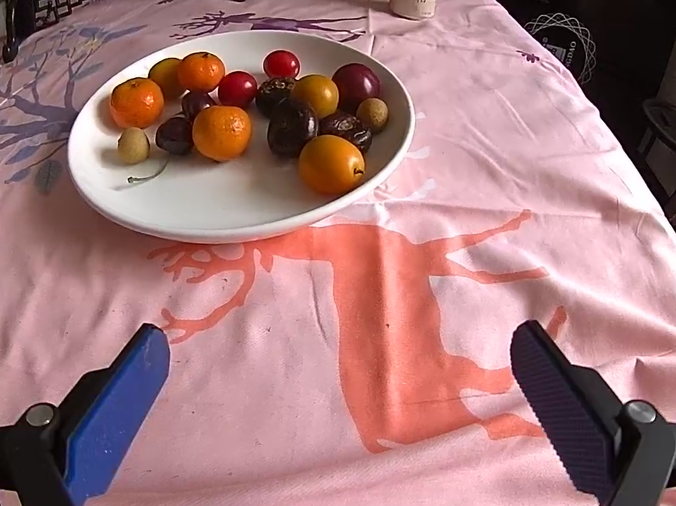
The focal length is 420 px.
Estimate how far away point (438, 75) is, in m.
0.391
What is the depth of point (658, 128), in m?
0.963
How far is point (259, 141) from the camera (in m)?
0.295
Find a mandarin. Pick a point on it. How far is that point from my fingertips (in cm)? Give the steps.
Where the fingertips would meet: pixel (346, 322), depth ≈ 12.9 cm
Mandarin: pixel (222, 134), depth ≈ 25.5 cm
Ahead = object depth − fingertip depth = 25.5 − 12.9 = 12.6 cm
Right of the fingertips ≈ -7.8 cm
Down from the fingertips ≈ -8.4 cm
Distance = √(ahead² + right² + down²) = √(12.6² + (-7.8)² + (-8.4)²) = 17.0 cm
